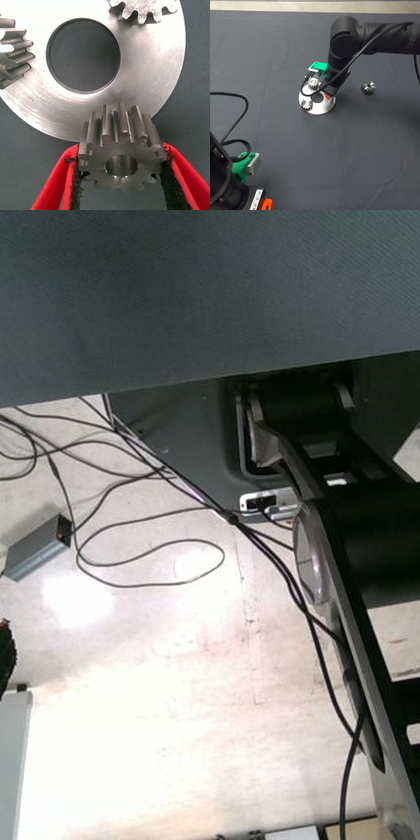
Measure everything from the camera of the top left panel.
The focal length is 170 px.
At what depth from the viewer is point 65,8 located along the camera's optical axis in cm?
10.1

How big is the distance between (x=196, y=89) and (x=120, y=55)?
0.067m

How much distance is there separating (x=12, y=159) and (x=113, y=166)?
0.400ft

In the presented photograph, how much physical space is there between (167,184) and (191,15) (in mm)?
105

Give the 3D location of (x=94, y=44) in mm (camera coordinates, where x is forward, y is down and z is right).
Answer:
(115, -42, -7)

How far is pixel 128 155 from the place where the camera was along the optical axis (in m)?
0.077

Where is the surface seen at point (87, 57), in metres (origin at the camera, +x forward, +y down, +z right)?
(0.119, -0.034, -0.013)

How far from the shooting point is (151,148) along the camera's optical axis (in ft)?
0.244

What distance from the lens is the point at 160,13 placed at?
7.8 cm

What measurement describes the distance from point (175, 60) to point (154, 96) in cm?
2.9

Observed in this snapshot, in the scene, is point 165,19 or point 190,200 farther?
point 165,19

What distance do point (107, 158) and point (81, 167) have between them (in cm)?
1.4

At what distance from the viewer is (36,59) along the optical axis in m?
0.113

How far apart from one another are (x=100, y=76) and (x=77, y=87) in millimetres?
19

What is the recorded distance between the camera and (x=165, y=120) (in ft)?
0.466

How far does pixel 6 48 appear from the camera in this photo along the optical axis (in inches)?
3.33

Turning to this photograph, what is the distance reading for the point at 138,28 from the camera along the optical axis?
10.6cm

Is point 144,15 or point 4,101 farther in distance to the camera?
point 4,101

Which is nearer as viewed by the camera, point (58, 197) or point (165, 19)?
point (58, 197)

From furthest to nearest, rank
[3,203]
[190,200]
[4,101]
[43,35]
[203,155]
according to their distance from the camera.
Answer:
[3,203] > [203,155] > [4,101] > [43,35] > [190,200]

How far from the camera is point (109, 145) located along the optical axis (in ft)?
0.244

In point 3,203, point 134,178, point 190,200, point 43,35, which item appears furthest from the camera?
point 3,203

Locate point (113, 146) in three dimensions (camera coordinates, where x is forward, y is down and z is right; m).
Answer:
(0.075, 0.018, 0.004)
